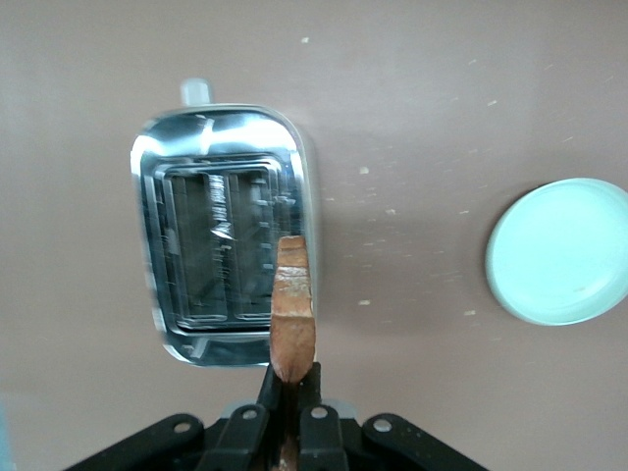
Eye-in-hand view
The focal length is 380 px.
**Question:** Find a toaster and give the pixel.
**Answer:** (221,236)

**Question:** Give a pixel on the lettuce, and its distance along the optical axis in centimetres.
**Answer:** I can't find the lettuce in this picture.

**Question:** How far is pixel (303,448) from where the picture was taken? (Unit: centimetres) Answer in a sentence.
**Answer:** It's about 9.4 centimeters away.

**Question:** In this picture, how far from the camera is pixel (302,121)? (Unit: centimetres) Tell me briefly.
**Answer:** Looks like 49.0 centimeters.

